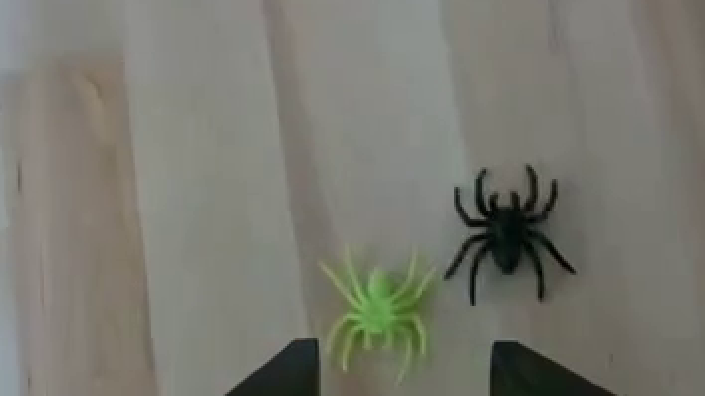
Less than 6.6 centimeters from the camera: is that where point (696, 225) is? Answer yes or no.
no
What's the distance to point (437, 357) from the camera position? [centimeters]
approximately 15.2 centimeters
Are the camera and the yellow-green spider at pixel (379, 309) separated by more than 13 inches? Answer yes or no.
no
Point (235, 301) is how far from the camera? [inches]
approximately 6.6 inches
